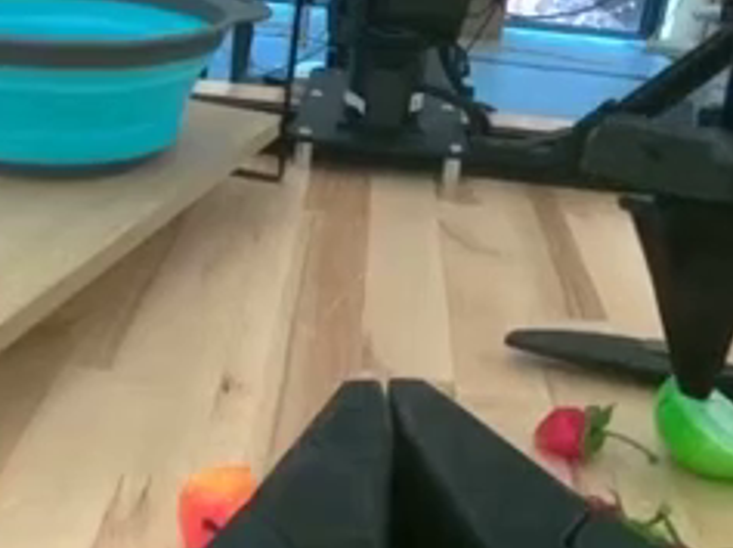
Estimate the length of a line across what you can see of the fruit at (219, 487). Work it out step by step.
Real size ≈ 3.0 cm
Opposite edges: (180, 528), (243, 464)
Apparent size = sqrt((243 - 180)^2 + (528 - 464)^2) = 90 px
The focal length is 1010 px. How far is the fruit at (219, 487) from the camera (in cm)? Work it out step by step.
Depth = focal length * real size / apparent size = 1010 * 3.0 / 90 = 33.7 cm
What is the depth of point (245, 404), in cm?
44.1
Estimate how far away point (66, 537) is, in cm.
35.4
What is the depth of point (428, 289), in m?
0.56
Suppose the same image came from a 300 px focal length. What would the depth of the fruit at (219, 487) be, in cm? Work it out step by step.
Depth = focal length * real size / apparent size = 300 * 3.0 / 90 = 10.0 cm
